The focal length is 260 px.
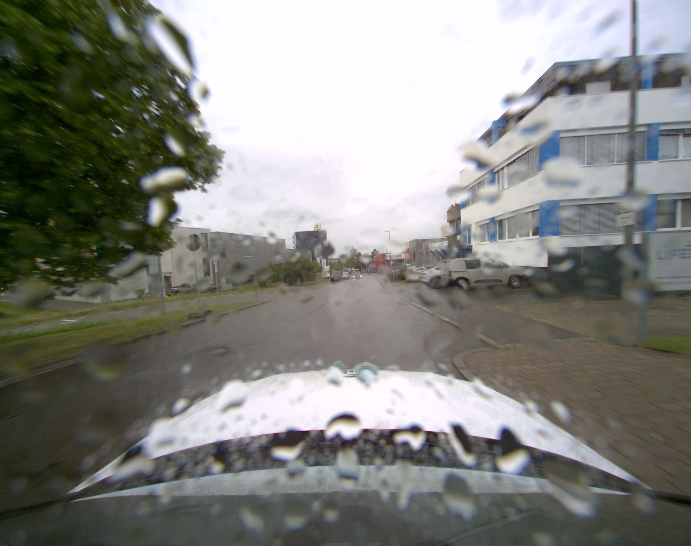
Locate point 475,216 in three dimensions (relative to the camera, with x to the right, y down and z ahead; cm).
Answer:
(978, -422, 2025)

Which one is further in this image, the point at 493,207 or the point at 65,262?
the point at 493,207

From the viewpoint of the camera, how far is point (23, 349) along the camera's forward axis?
5.58 m

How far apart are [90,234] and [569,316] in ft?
38.1

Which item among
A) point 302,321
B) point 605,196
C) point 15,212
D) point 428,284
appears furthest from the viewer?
point 428,284

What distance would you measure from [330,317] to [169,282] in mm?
36002

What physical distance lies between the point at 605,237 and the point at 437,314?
10566 mm

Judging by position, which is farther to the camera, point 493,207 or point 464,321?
point 493,207

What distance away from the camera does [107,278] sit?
21.2ft

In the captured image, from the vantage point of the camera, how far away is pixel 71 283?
19.6ft

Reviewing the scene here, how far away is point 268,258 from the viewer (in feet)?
164

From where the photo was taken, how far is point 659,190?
12.1 metres

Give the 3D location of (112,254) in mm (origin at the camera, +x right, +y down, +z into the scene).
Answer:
(-5840, -420, 6348)

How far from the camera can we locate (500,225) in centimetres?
1761

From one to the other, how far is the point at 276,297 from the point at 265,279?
11546 millimetres

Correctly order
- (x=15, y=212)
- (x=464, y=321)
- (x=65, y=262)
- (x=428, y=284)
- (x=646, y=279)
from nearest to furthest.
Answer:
(x=15, y=212) < (x=646, y=279) < (x=65, y=262) < (x=464, y=321) < (x=428, y=284)

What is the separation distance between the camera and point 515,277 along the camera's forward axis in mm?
13522

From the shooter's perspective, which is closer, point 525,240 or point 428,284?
point 525,240

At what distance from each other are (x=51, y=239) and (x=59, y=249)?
0.20 metres

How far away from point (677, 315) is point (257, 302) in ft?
48.2

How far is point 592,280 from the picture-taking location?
405 inches

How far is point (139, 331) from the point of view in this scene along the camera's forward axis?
694 centimetres

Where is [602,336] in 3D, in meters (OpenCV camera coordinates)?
(4.96, 1.25, 5.10)
